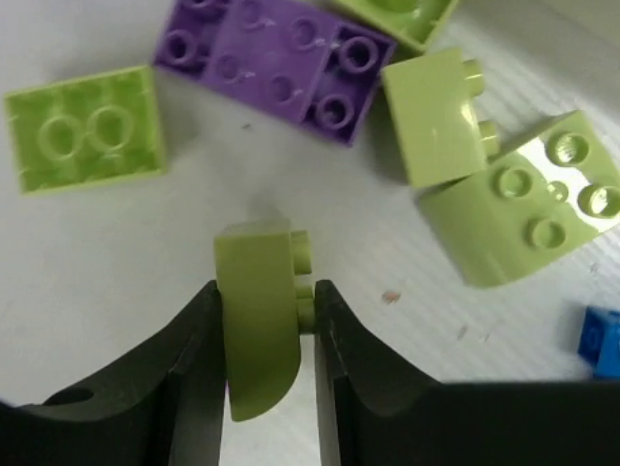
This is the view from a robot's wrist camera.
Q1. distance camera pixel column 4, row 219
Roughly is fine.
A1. Pixel column 4, row 219 lies at roughly 188 mm from the camera.

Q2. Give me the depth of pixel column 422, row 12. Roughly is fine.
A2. Looking through the camera, pixel column 422, row 12 is about 143 mm away.

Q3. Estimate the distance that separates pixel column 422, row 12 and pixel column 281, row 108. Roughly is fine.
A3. A string stretched from pixel column 422, row 12 to pixel column 281, row 108 would measure 45 mm.

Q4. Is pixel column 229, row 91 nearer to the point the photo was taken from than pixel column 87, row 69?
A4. yes

